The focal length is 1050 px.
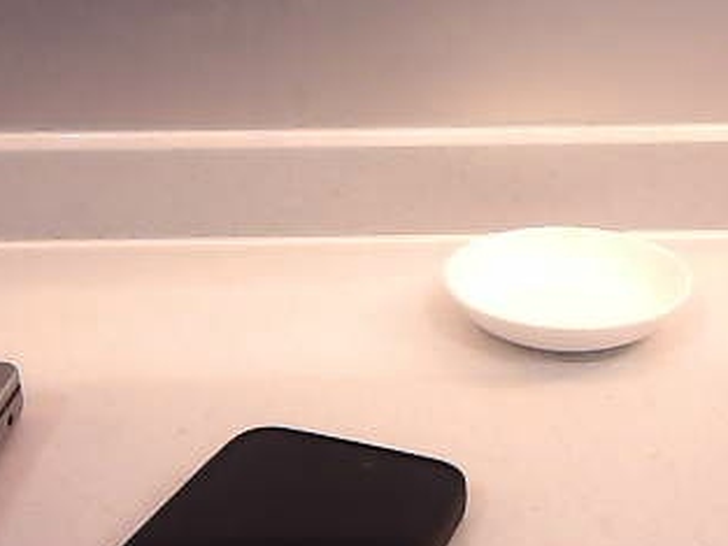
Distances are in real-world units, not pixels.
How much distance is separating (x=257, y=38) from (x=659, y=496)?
11.66 inches

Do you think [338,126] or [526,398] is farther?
[338,126]

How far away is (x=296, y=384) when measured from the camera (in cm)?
40.0

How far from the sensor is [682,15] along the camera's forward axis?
1.630 feet

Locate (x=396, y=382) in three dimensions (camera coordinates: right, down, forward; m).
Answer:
(0.012, 0.041, 0.399)

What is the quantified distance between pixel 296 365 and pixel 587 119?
0.680 feet

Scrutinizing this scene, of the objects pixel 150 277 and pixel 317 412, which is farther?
pixel 150 277

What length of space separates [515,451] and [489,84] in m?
0.224

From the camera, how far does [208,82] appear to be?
52.1 cm

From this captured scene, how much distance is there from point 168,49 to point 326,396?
212mm

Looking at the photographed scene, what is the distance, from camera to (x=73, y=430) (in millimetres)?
377

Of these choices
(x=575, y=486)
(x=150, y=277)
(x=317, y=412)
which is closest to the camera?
(x=575, y=486)

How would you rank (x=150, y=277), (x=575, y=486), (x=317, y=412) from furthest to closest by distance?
(x=150, y=277)
(x=317, y=412)
(x=575, y=486)

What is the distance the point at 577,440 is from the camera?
0.356 meters

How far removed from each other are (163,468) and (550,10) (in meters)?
0.285

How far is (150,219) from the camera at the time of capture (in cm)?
53.3

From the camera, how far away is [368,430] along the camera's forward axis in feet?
1.209

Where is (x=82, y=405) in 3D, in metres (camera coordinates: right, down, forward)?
(-0.101, 0.048, 0.392)

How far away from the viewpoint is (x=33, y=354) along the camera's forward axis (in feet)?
1.412

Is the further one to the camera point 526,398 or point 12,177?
point 12,177

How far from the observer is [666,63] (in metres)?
0.507

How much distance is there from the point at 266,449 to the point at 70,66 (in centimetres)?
26.1

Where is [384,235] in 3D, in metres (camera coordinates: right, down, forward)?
(0.011, -0.019, 0.530)
